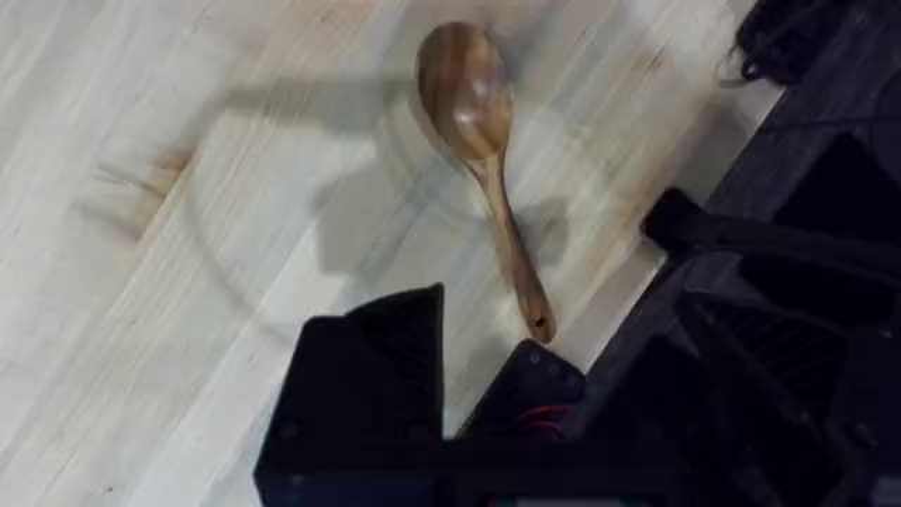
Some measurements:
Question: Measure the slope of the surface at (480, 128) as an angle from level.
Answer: 17°

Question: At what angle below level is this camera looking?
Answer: 74°

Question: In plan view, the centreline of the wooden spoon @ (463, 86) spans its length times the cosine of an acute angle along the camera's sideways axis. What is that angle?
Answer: 70°

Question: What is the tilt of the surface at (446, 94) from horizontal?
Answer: 24°

